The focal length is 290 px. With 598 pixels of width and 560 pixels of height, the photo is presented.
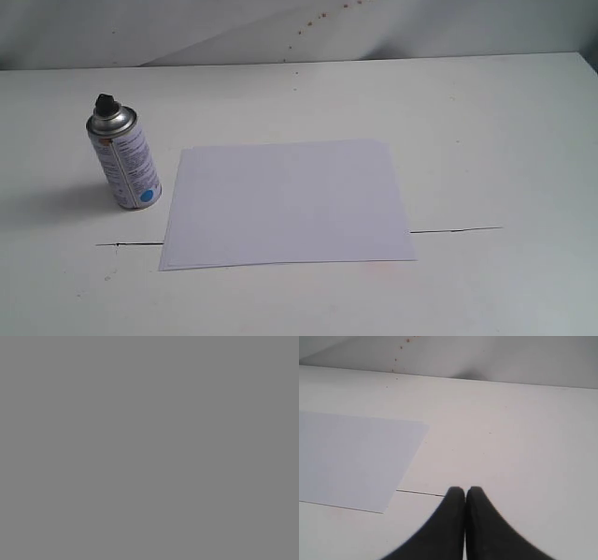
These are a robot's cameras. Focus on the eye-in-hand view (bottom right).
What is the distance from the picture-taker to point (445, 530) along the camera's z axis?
82mm

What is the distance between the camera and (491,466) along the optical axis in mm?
426

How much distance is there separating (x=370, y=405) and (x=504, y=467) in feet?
0.97

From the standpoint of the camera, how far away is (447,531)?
81 millimetres

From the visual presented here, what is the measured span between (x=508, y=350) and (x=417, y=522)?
17.99 inches

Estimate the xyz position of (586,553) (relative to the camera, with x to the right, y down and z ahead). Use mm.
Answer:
(144, 110, 309)

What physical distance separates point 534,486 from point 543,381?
363 millimetres

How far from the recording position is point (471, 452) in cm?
45.4

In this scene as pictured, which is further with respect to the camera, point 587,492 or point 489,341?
point 489,341

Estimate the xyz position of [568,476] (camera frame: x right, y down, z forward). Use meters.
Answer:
(0.167, 0.041, 0.409)

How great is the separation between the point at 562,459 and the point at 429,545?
0.41 meters

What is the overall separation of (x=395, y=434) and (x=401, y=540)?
0.697 feet

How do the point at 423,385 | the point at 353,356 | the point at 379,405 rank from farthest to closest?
1. the point at 353,356
2. the point at 423,385
3. the point at 379,405

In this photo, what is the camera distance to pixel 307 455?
0.44 meters

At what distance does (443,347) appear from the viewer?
663 millimetres

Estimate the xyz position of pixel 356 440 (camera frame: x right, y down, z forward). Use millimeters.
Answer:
(-145, -12, 476)

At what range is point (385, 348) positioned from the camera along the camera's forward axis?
0.69 metres

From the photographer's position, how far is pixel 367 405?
575mm

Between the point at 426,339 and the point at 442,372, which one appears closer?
the point at 426,339

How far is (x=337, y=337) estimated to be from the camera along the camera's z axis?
2.268 ft

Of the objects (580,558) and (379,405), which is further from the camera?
(379,405)

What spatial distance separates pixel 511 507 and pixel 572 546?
7.9cm

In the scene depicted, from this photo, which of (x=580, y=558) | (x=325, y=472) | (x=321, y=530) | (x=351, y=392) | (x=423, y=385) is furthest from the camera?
(x=423, y=385)
